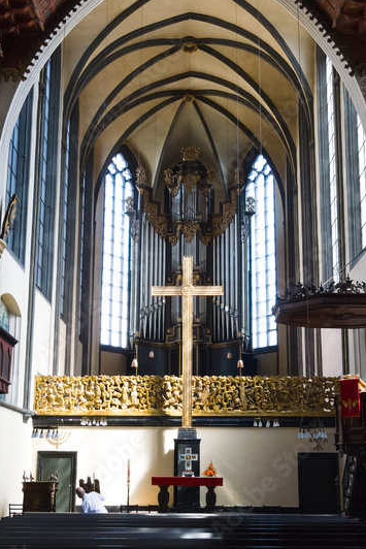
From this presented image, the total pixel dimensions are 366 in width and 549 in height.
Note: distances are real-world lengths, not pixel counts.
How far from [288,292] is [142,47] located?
11.7 metres

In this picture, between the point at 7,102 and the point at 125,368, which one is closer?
the point at 7,102

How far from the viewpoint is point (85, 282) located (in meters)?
24.0

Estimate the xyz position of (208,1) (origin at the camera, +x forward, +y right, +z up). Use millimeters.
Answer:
(21149, 699, 7358)

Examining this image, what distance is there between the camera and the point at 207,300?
26374 mm

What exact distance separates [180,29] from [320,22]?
8.51 metres

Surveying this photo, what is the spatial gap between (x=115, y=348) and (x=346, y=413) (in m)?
13.8

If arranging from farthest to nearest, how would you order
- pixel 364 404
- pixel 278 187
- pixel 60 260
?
pixel 278 187
pixel 60 260
pixel 364 404

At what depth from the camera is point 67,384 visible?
1780 centimetres

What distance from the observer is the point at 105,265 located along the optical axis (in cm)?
2565

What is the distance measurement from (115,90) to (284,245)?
7212 millimetres

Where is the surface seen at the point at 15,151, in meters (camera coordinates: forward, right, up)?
(15.93, -3.43, 2.52)

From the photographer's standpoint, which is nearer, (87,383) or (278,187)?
(87,383)

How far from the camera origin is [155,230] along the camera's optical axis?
26.9 m

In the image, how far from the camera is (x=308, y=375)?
21.1m

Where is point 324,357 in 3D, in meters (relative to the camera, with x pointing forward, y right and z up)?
(20.35, 3.75, -2.21)

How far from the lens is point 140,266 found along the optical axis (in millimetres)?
26430

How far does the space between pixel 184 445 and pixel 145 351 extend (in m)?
8.69

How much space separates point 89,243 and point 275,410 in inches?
370

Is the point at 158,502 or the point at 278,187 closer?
the point at 158,502

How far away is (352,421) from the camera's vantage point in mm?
13323

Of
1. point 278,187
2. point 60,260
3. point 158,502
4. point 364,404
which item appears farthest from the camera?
point 278,187

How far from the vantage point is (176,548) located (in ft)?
16.5
